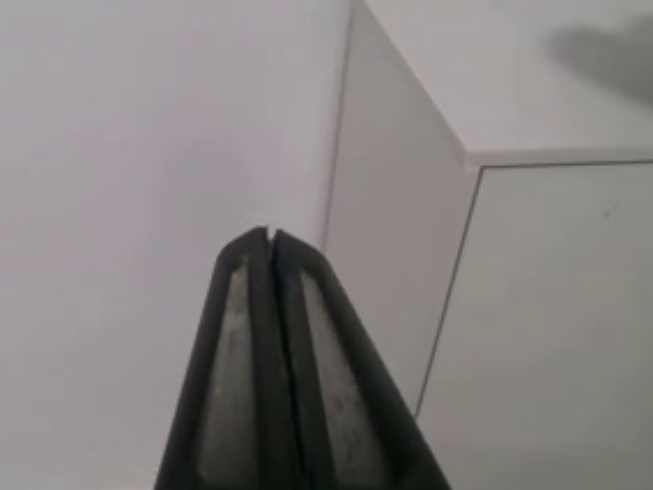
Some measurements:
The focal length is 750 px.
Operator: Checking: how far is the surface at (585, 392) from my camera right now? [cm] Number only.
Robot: 54.5
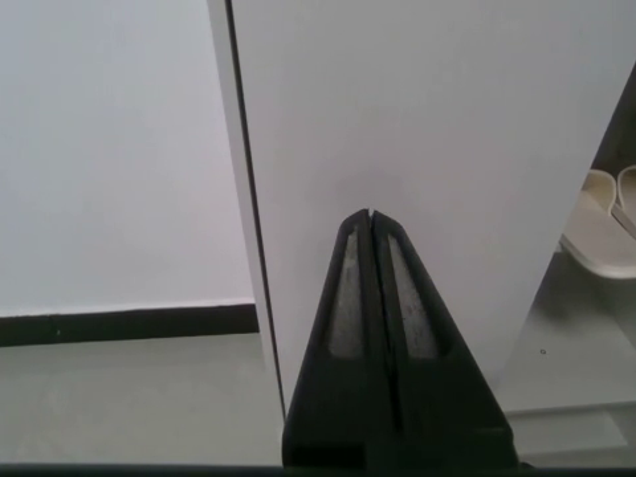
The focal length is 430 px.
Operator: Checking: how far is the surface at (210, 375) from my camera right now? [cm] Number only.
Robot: 72.1
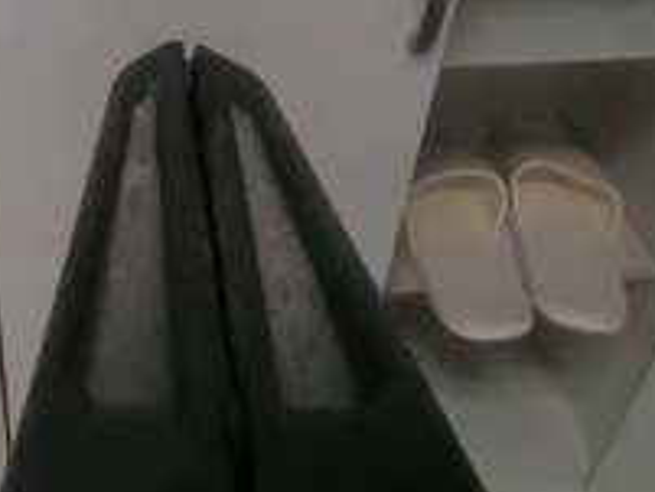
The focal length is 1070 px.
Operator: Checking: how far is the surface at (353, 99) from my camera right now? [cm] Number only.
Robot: 56.8
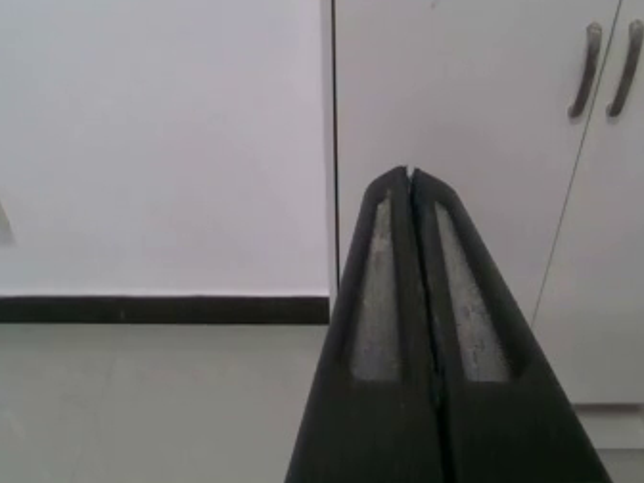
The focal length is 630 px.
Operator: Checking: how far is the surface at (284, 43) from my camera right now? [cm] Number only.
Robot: 82.3
